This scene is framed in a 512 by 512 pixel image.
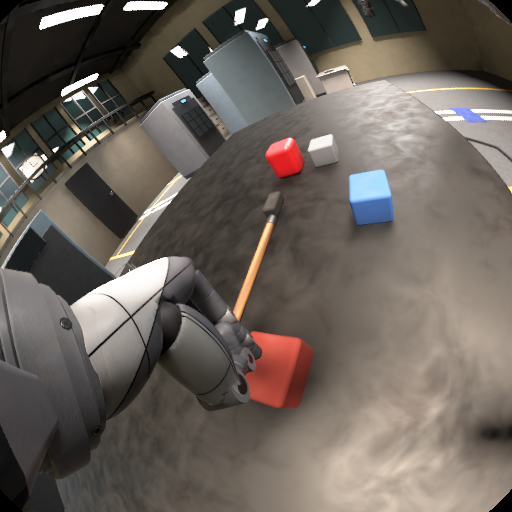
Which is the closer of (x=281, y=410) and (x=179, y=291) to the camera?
(x=179, y=291)

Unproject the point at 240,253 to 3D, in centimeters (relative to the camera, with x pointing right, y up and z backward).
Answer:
(-3.2, 0.5, -42.4)

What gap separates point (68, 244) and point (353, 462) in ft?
9.357

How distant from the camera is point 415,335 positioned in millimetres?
168

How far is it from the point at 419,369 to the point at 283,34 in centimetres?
803.9

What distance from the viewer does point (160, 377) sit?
318mm

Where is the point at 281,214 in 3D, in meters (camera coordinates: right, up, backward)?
(0.054, 0.088, -0.434)

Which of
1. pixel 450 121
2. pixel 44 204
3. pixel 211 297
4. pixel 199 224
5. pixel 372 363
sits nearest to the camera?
pixel 211 297

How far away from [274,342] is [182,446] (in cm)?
23.5

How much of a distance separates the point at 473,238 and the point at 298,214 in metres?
0.320

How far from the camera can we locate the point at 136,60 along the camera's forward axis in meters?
5.102

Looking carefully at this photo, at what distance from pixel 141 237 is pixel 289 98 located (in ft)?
15.377

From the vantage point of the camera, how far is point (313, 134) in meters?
0.651

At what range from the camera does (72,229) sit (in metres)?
4.335

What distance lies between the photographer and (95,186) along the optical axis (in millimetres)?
4804

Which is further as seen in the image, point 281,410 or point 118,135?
point 118,135

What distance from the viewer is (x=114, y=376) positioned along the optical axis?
0.140 feet

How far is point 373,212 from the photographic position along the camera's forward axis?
10.64 inches

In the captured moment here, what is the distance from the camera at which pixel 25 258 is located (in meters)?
1.262

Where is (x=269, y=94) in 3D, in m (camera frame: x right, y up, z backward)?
(0.309, 3.697, -3.777)

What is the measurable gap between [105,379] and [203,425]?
0.904ft

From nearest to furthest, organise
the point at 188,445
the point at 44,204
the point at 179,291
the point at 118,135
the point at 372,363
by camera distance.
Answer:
the point at 179,291 → the point at 372,363 → the point at 188,445 → the point at 44,204 → the point at 118,135

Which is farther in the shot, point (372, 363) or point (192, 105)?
point (192, 105)
